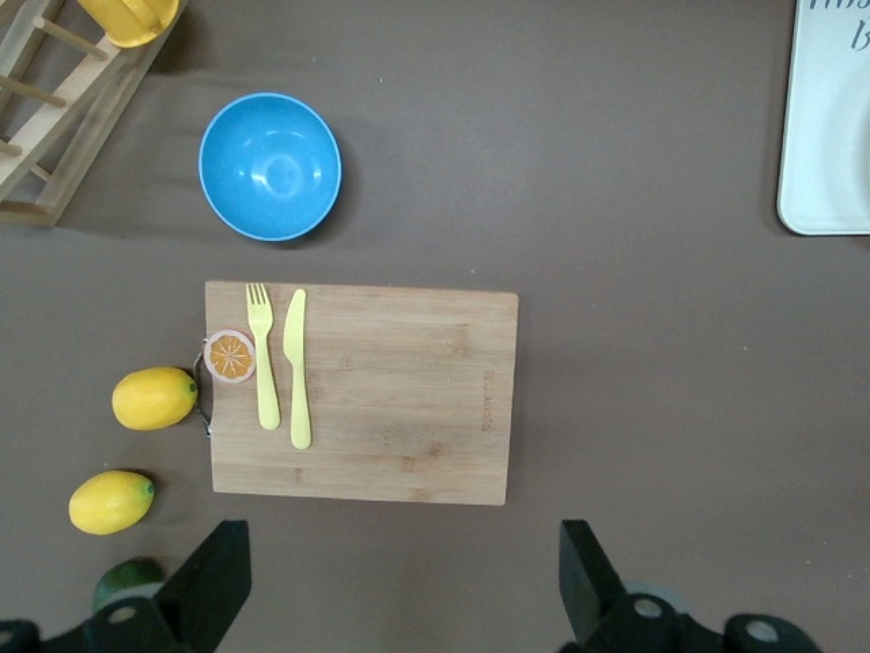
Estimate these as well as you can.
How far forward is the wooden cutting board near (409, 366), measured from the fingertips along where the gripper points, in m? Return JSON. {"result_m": 0.399}
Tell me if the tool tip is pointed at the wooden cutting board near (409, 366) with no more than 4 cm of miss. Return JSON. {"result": true}
